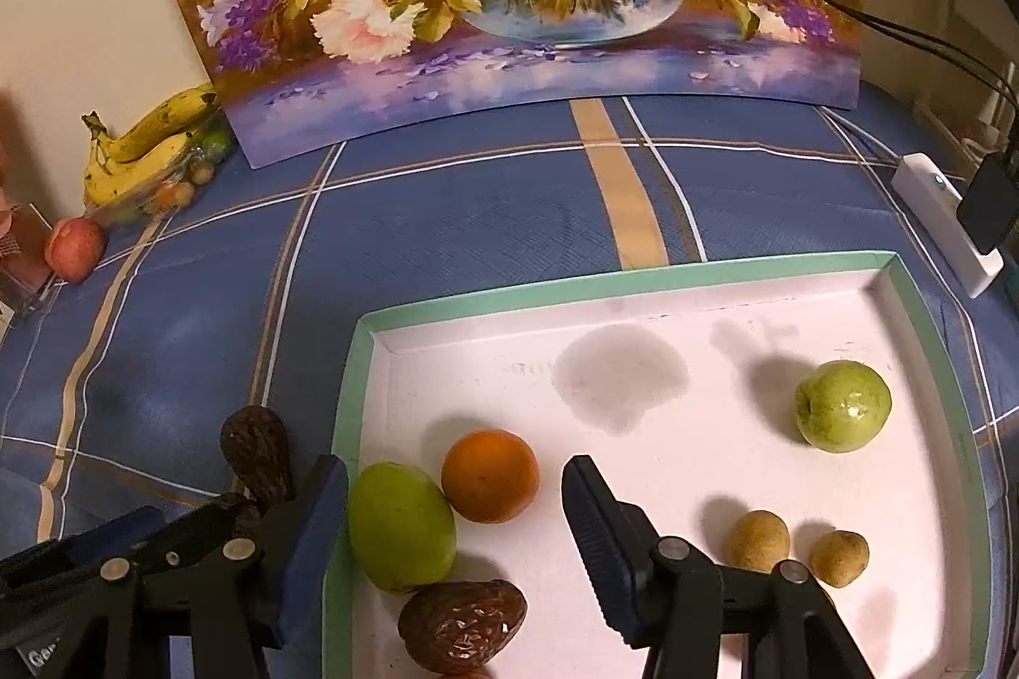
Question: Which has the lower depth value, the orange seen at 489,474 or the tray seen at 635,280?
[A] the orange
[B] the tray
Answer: A

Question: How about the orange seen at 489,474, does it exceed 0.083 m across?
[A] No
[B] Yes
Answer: A

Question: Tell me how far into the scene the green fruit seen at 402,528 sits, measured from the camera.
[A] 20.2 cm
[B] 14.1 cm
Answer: B

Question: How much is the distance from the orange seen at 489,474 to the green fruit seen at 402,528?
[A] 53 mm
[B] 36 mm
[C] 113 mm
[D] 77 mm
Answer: B

